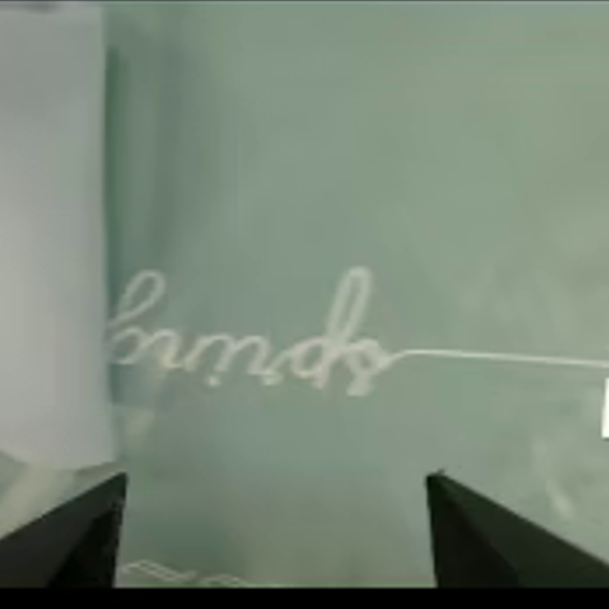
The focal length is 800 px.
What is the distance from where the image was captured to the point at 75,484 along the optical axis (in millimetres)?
346

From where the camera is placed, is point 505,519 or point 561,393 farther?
point 561,393

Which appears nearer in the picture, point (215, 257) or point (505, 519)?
point (505, 519)

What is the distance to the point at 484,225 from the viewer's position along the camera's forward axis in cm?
24.2

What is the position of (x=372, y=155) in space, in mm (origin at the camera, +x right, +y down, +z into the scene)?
(20, -43, 238)

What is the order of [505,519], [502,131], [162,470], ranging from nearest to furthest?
[505,519] < [502,131] < [162,470]

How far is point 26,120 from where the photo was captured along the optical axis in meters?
0.26

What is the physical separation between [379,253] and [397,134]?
0.04 m

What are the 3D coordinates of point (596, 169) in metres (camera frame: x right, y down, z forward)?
(0.080, -0.037, 0.227)

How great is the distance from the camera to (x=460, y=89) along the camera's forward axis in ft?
0.73

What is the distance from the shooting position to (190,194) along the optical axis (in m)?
0.26

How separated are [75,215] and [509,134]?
142 mm

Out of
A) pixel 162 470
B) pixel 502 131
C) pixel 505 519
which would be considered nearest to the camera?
pixel 505 519

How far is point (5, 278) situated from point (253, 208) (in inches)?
4.07

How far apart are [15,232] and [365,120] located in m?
0.13

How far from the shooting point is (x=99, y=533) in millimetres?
167

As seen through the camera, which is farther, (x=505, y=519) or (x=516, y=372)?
(x=516, y=372)

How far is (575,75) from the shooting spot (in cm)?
21.6

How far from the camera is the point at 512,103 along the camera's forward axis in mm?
222

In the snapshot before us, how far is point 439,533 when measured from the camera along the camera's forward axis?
0.19 meters

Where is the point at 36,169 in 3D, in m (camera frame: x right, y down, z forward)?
(-0.089, -0.045, 0.265)

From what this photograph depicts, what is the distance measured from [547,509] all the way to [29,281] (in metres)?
0.21

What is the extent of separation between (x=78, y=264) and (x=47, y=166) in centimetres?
3.7
